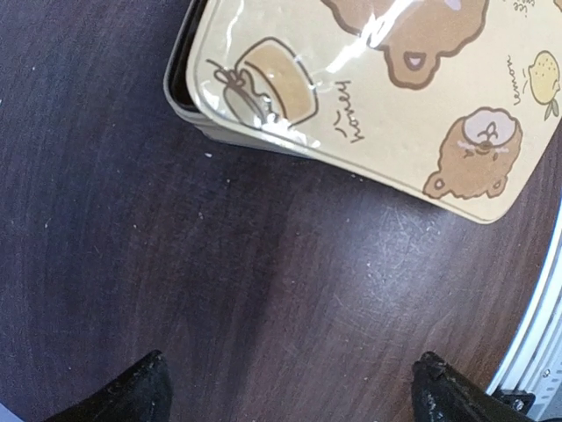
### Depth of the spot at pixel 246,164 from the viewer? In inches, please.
7.2

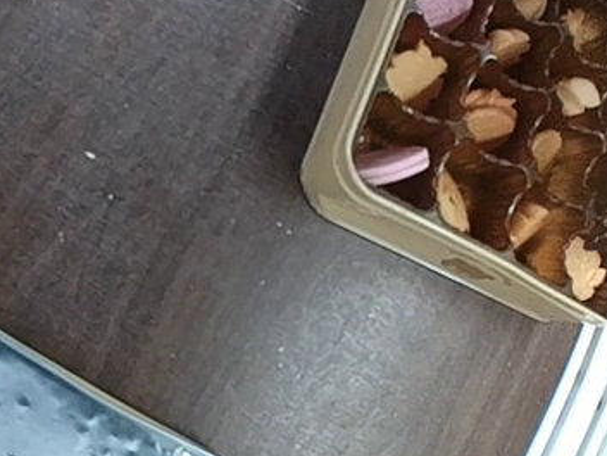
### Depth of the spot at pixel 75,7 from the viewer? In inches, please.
10.0

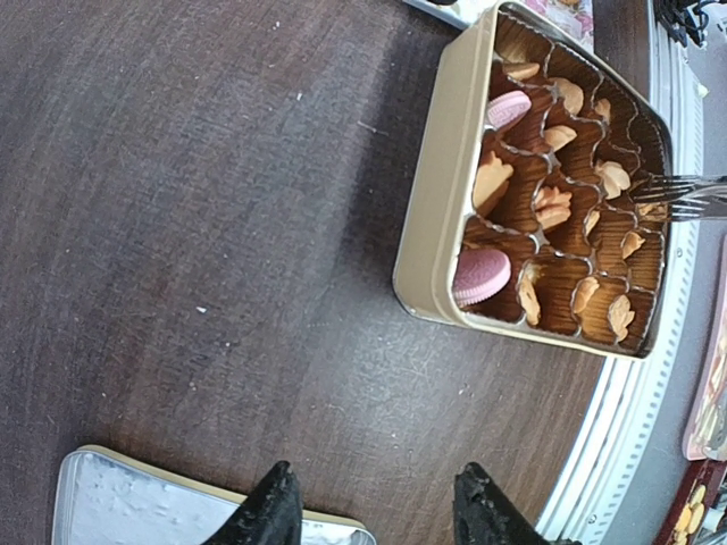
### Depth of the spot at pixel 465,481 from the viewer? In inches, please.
3.3

